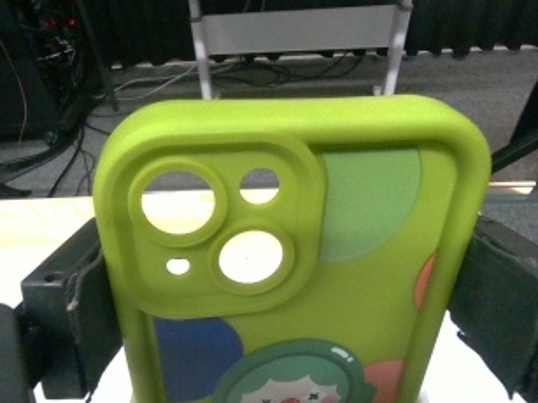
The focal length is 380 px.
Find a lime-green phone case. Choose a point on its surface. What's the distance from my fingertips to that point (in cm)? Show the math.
Where the fingertips would meet: pixel (278, 231), depth ~ 11.2 cm
Lime-green phone case: pixel (283, 330), depth ~ 8.4 cm
Ahead = object depth - fingertip depth = 8.4 - 11.2 = -2.8 cm
Right of the fingertips ~ -0.1 cm
Down from the fingertips ~ 2.0 cm
Distance = sqrt(ahead**2 + right**2 + down**2) = sqrt((-2.8)**2 + (-0.1)**2 + 2.0**2) = 3.4 cm
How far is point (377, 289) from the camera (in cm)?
8.2
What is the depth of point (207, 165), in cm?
6.7
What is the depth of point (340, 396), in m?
0.095
